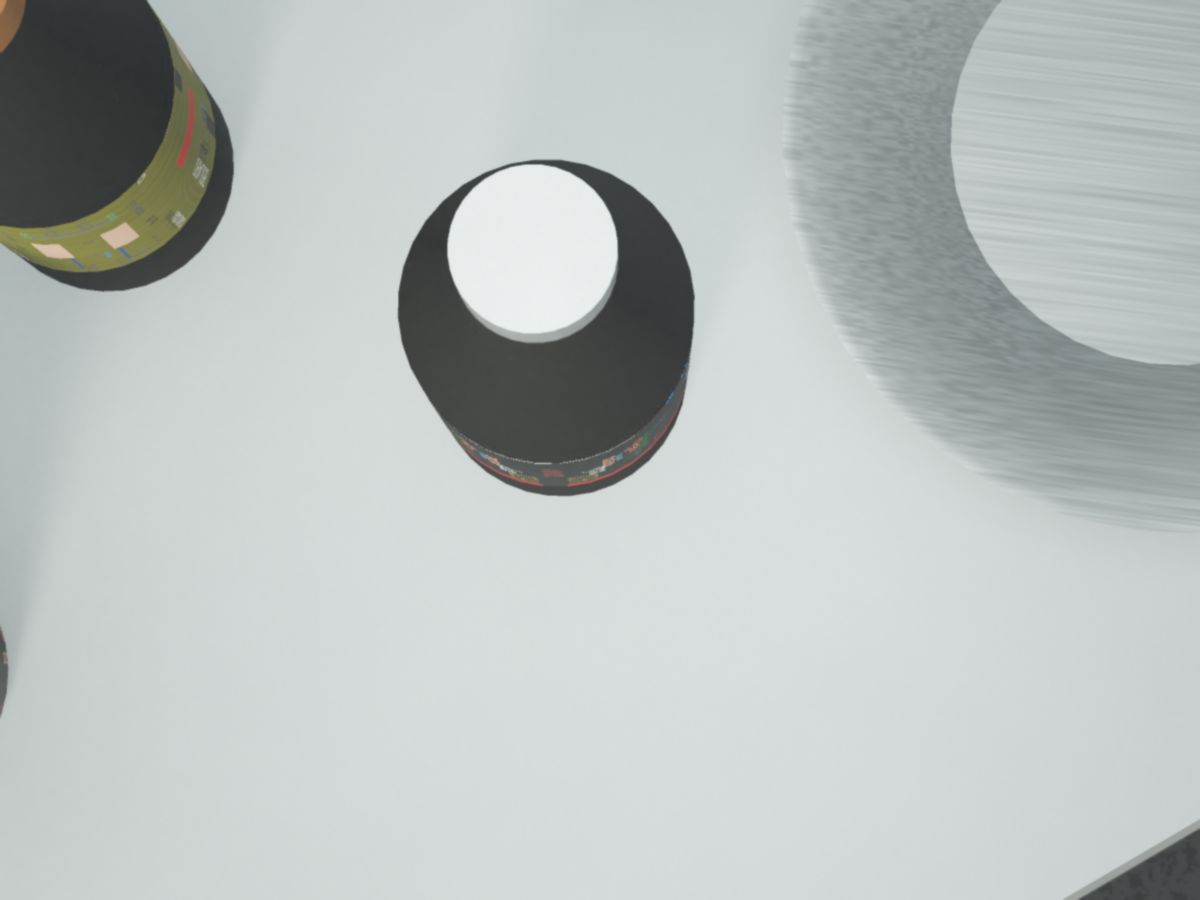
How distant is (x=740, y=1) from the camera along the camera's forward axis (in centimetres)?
90.9

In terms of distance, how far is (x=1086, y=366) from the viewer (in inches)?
35.24

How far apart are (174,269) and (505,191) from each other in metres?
0.244

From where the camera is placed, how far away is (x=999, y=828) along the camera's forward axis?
0.894 metres

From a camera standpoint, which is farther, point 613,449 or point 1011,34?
point 1011,34

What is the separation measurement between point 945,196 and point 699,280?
0.202 feet

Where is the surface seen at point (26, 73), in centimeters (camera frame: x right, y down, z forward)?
(-10.8, -7.1, 71.7)

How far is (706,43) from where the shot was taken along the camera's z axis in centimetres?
90.8

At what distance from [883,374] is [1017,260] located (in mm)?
45

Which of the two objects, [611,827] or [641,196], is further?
[611,827]

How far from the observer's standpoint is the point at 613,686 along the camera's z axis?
0.897 meters

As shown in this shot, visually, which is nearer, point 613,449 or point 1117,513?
point 613,449

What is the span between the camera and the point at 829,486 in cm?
90.0

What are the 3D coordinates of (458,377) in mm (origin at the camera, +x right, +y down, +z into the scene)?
(-28, -14, 745)

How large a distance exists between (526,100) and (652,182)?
0.036 m

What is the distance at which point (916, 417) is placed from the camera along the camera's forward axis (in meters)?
0.885

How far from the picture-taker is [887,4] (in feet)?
2.939

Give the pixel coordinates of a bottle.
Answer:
[550,324]
